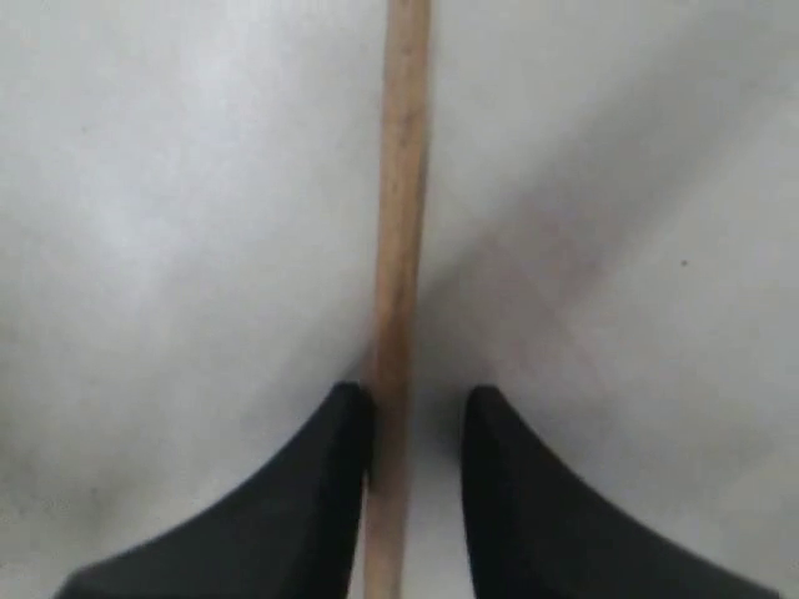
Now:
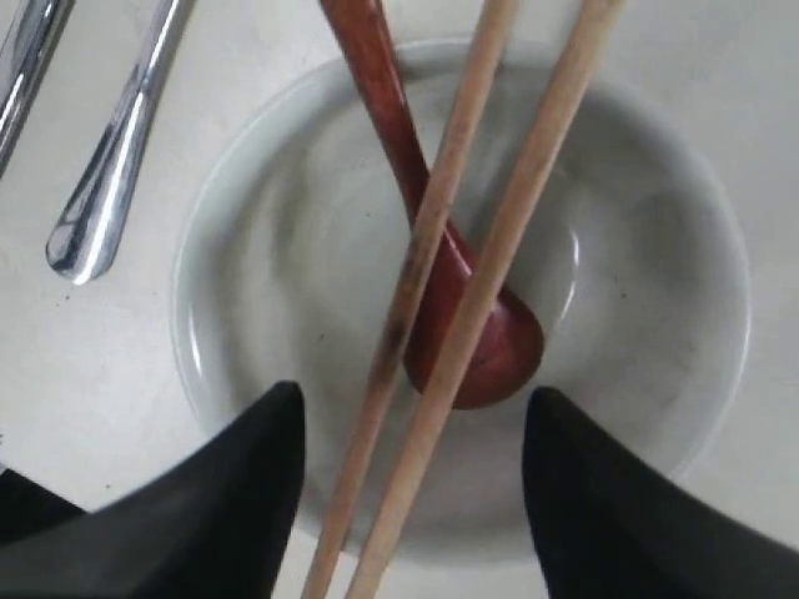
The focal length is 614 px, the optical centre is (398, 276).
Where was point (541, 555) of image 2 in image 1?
on the gripper
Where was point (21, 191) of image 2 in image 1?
out of view
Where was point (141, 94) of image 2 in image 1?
out of view
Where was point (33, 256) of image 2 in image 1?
out of view
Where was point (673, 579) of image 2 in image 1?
on the gripper
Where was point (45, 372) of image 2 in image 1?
out of view
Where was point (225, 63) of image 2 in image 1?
out of view
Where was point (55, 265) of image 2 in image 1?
out of view
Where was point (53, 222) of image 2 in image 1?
out of view
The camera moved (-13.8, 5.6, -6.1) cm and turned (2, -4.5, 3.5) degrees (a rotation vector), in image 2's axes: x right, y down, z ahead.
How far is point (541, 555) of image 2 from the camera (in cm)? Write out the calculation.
Match in image 1: it moves with the camera, so can't triangulate
Depth by eye ≈ 10.6 cm
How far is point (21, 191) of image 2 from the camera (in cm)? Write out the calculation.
Match in image 1: out of view, so can't triangulate
Depth by eye ≈ 19.2 cm
